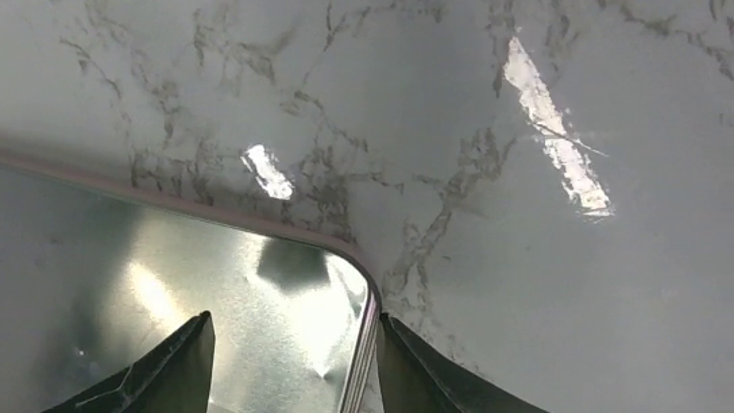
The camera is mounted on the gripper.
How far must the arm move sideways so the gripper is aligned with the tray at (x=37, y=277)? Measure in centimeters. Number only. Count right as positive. -9.8
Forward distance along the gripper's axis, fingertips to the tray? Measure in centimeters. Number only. 4.3
